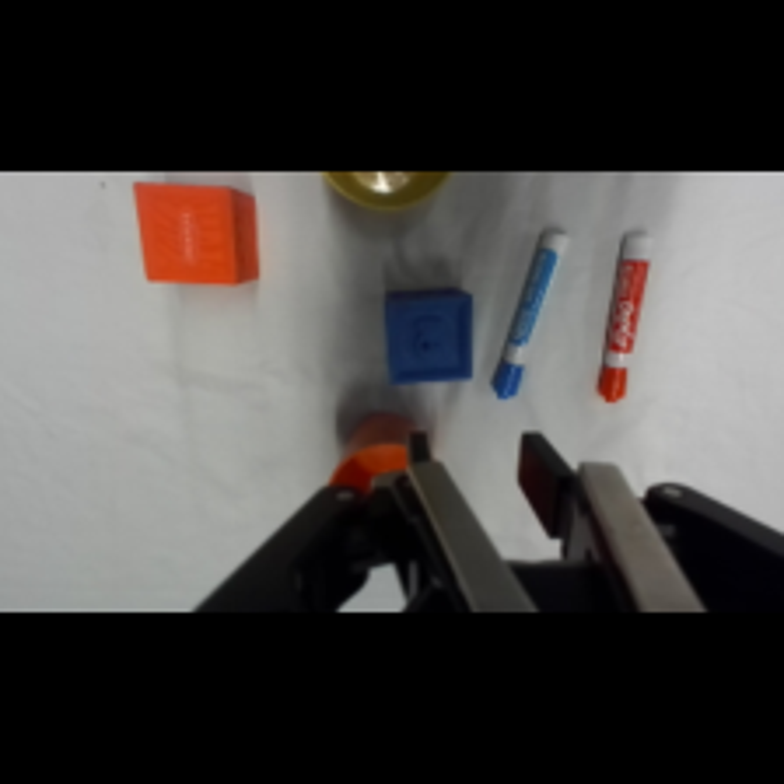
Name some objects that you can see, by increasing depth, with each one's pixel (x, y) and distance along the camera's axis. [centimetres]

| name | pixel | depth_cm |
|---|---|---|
| orange cube | [190, 232] | 25.7 |
| orange cup | [376, 449] | 27.7 |
| blue cube | [428, 334] | 28.3 |
| blue marker | [551, 246] | 30.3 |
| red marker | [635, 260] | 30.9 |

